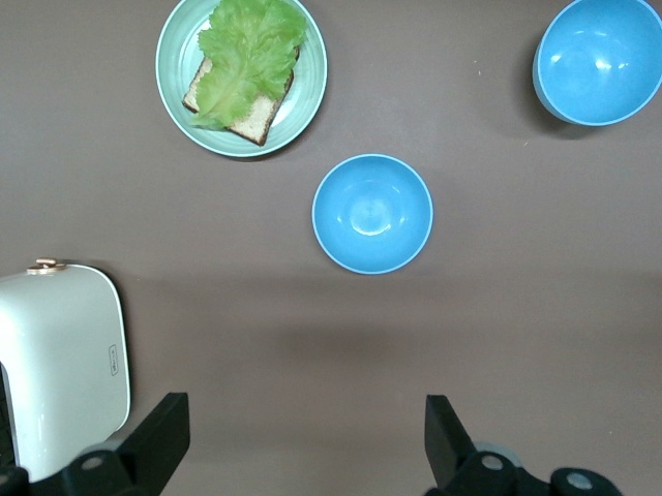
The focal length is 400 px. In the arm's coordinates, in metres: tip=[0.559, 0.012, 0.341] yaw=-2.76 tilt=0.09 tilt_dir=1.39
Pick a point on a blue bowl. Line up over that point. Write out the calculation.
Blue bowl: at (373, 202)
Where the gripper would land: (337, 263)
Error right in the image ≈ 0.045 m
Error up in the image ≈ 0.068 m
Image right, in the arm's axes = (cos(yaw), sin(yaw)) = (cos(-2.76), sin(-2.76)) = (-0.928, -0.372)
Image up, in the arm's axes = (-sin(yaw), cos(yaw)) = (0.372, -0.928)
Move = error right × image right + error up × image up = 0.045 × (-0.928, -0.372) + 0.068 × (0.372, -0.928) = (-0.016, -0.080) m
Goal = tip + move = (0.559, 0.012) + (-0.016, -0.080) = (0.543, -0.068) m
Distance to move = √((-0.016)² + (-0.080)²) = 0.082 m
Lined up before moving (within 0.02 m)? 0.082 ≥ 0.02, so no
